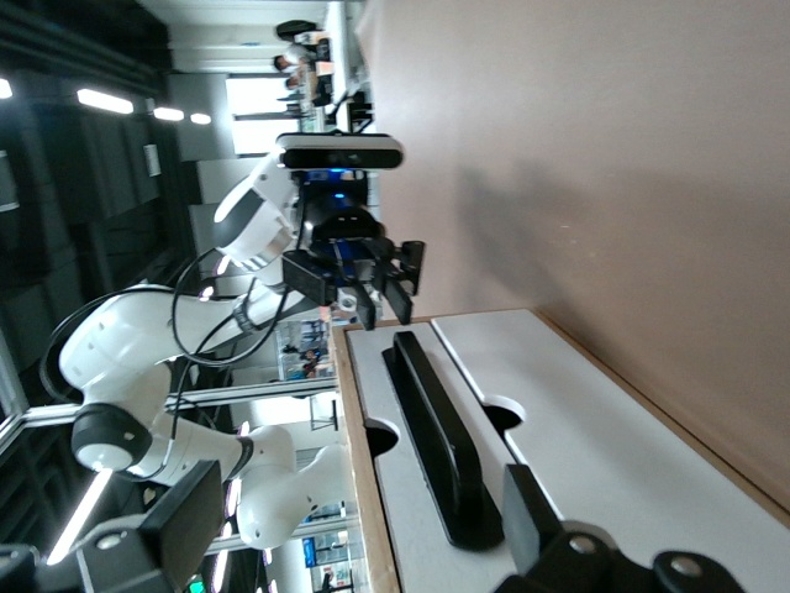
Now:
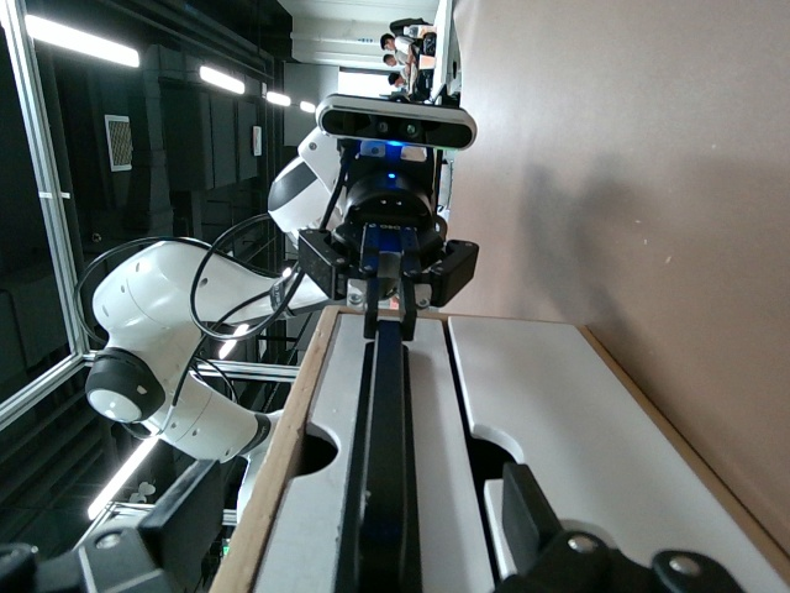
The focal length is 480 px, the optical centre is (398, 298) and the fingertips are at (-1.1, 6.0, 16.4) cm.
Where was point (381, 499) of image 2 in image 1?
[463, 448]
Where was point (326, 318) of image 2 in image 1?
[336, 336]
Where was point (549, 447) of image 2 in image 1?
[544, 404]
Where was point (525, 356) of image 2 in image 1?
[501, 341]
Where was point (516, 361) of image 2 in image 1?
[496, 345]
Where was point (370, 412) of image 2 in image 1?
[425, 395]
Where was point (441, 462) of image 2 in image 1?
[472, 426]
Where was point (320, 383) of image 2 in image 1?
[360, 388]
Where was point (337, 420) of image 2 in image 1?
[387, 412]
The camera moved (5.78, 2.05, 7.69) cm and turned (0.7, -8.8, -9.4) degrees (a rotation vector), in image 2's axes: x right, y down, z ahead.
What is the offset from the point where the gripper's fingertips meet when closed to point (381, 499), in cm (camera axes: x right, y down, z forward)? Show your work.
Same point in image 1: (463, 448)
Lens distortion: small
Corrected for the turn = (463, 448) rotated by (-0.7, 8.8, 9.4) degrees = (513, 474)
Parallax in x = 513 - 381 = 132 px
Pixels from centre = 513 - 398 = 115 px
Depth = (focal length * move right - pixels from centre * move ahead) / parallax = (480 * 5.78 - 115 * 7.69) / 132 = (2774.4 - 884.35) / 132 = 1890.05 / 132 = 14.3 cm
Right of the camera = (x - centre x) * depth / focal length = (381 - 398) * 14.3 / 480 = -0.5 cm
Down from the camera = (y - centre y) * depth / focal length = (499 - 298) * 14.3 / 480 = 6.0 cm
From the fingertips = (right, down, depth) - fingertips = (-0.5, 6.0, 14.3) - (-1.1, 6.0, 16.4) = (0.6, 0.0, -2.1) cm
Would the fingertips close on that exact spot? yes
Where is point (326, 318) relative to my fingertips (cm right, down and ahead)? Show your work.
Same point in image 1: (336, 336)
Lens distortion: small
Corrected for the turn = (336, 336) rotated by (-0.7, 8.8, 9.4) degrees = (404, 337)
Parallax in x = 404 - 326 = 78 px
Pixels from centre = 404 - 398 = 6 px
Depth = (focal length * move right - pixels from centre * move ahead) / parallax = (480 * 5.78 - 6 * 7.69) / 78 = (2774.4 - 46.14) / 78 = 2728.26 / 78 = 35.0 cm
Right of the camera = (x - centre x) * depth / focal length = (326 - 398) * 35.0 / 480 = -5.2 cm
Down from the camera = (y - centre y) * depth / focal length = (318 - 298) * 35.0 / 480 = 1.5 cm
From the fingertips = (right, down, depth) - fingertips = (-5.2, 1.5, 35.0) - (-1.1, 6.0, 16.4) = (-4.1, -4.5, 18.6) cm
Would the fingertips close on that exact spot? no
